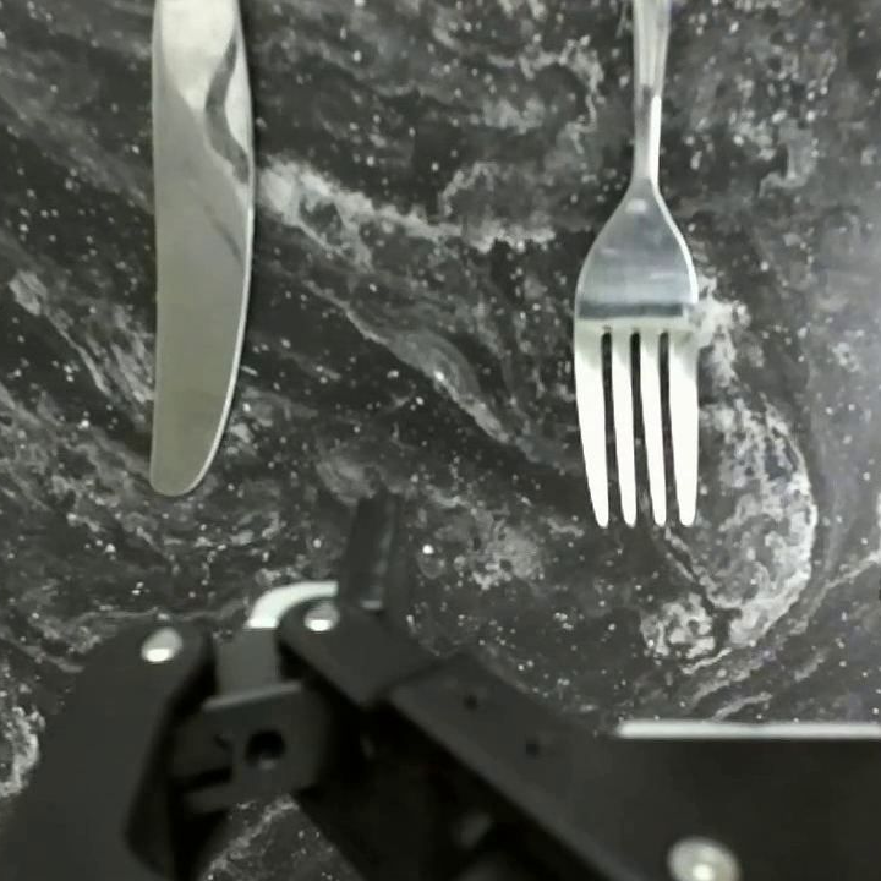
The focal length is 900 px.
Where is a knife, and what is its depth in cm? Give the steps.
Pixel: (202, 118)
Endpoints: (156, 246), (251, 247)
Span in the image = sqrt((251 - 156)^2 + (247 - 246)^2) = 95 px
True span ≈ 2.0 cm
Distance = focal length * true span / span in the image = 900 * 2.0 / 95 = 18.9 cm
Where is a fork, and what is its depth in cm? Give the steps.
Pixel: (638, 295)
Endpoints: (585, 263), (691, 263)
Span in the image = 691 - 585 = 106 px
True span ≈ 2.3 cm
Distance = focal length * true span / span in the image = 900 * 2.3 / 106 = 19.5 cm
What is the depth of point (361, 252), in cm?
19.5
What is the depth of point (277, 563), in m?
0.21
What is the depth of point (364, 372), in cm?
20.1
